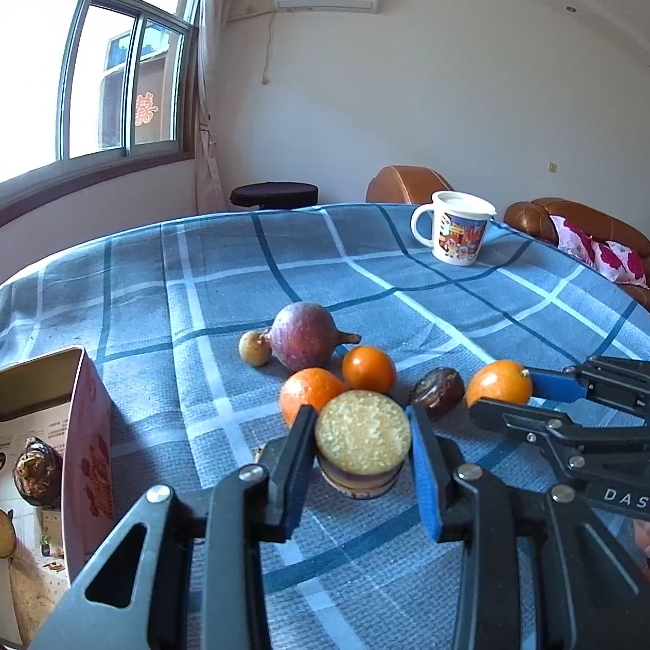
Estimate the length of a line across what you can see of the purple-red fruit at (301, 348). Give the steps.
Actual span ≈ 4.7 cm
Edges: (287, 367), (329, 314)
Apparent span = √((329 − 287)² + (367 − 314)²) = 68 px
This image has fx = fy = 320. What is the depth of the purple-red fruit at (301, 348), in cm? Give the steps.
Depth = focal length × actual span ÷ apparent span = 320 × 4.7 ÷ 68 = 22.1 cm
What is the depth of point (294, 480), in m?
0.078
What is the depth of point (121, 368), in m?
0.203
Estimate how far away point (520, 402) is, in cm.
15.2
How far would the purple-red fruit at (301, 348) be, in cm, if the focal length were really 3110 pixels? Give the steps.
Depth = focal length × actual span ÷ apparent span = 3110 × 4.7 ÷ 68 = 215.0 cm
